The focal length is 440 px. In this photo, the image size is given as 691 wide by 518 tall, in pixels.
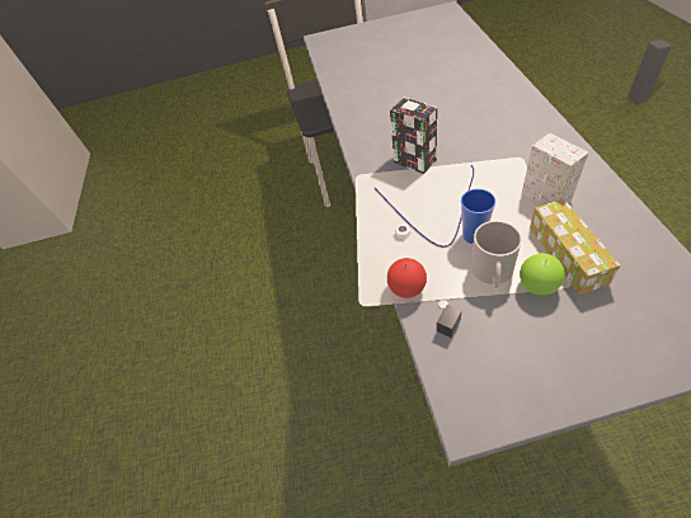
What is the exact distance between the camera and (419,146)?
1080mm

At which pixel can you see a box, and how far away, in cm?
(573, 246), 85.2 cm

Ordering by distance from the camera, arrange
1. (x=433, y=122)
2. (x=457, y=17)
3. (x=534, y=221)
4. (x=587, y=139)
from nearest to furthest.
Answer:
(x=534, y=221) < (x=433, y=122) < (x=457, y=17) < (x=587, y=139)

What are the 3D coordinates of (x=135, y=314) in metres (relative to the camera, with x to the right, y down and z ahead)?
(-0.952, 0.252, 2.041)

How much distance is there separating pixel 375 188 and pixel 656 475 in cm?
126.3

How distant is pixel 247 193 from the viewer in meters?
2.444

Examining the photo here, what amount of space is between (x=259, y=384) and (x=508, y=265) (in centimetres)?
119.3

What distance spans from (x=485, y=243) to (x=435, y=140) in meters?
0.326

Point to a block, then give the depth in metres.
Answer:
[449, 320], 0.829 metres

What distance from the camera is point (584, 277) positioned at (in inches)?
32.15

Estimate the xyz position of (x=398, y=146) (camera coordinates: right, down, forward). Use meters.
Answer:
(0.137, -0.290, 1.131)

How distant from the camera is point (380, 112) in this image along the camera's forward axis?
134.3 cm

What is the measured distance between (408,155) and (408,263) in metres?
0.377

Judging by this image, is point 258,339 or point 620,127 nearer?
point 258,339

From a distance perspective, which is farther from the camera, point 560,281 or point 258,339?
point 258,339

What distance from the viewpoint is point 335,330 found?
1825 mm

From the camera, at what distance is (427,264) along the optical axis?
96.0 centimetres

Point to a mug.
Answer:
[496,243]

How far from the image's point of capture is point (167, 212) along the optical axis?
8.015 ft

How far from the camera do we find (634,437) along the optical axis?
1.397 meters
